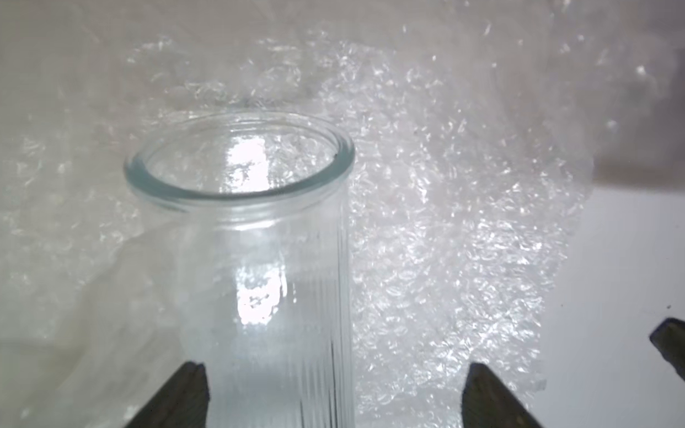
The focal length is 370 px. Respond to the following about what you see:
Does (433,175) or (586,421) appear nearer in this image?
(433,175)

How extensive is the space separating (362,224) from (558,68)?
101 mm

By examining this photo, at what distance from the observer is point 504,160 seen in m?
0.163

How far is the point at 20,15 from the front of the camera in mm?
110

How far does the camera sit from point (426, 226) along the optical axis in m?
0.179

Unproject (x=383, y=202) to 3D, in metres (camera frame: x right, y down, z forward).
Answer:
(0.019, -0.006, 0.168)

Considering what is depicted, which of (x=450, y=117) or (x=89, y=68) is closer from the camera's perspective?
(x=89, y=68)

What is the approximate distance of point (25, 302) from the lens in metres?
0.173

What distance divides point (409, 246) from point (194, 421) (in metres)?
0.118

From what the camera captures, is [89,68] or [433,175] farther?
[433,175]

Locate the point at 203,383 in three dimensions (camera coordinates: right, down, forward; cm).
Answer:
(-3.5, 3.9, 9.8)

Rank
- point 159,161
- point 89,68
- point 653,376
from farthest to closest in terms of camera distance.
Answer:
point 653,376, point 159,161, point 89,68

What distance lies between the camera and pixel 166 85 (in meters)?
0.128

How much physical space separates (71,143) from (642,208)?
0.852ft

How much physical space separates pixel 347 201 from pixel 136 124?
89 millimetres

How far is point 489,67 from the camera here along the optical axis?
0.455 ft

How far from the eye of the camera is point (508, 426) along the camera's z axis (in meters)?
0.077

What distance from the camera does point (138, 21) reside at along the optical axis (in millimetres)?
115

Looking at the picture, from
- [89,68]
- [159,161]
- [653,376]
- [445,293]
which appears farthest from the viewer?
[653,376]

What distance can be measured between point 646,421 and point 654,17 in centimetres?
31.0

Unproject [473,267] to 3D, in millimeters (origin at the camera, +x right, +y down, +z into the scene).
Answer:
(68, 25, 198)

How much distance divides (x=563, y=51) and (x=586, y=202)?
0.077 meters

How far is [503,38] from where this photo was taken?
13.3 centimetres
